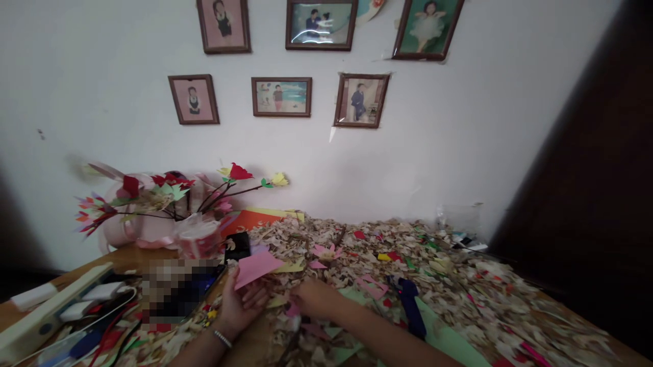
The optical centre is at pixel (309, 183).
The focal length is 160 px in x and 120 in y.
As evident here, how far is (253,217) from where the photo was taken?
0.686m

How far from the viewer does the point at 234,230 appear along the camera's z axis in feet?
2.031

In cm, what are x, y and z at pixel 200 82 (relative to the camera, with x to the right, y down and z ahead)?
(-36.1, -44.4, 53.6)

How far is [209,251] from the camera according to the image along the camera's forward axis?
0.459m

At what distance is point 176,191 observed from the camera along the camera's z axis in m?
0.416

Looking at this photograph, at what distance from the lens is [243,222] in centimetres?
66.1

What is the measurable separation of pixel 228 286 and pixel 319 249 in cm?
26.8

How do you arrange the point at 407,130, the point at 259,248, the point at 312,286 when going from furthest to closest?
1. the point at 407,130
2. the point at 259,248
3. the point at 312,286

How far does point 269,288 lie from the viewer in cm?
38.0

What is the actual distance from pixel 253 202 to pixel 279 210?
0.125m

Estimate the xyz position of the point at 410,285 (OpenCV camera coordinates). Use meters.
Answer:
(0.204, 0.273, 0.326)

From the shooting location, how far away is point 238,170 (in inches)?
20.44

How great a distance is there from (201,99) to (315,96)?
39.5 cm

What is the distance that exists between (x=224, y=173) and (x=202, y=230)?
0.251 m

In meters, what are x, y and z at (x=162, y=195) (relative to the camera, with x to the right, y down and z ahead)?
(-0.371, 0.043, 0.409)

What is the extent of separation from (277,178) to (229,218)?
12.43 inches

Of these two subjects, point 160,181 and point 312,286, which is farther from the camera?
point 160,181

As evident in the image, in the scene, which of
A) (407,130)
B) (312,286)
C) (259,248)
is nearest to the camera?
(312,286)

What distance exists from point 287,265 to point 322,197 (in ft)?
1.134

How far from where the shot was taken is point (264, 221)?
659 mm

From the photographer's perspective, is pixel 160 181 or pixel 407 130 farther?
pixel 407 130

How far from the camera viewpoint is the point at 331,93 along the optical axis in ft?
1.736
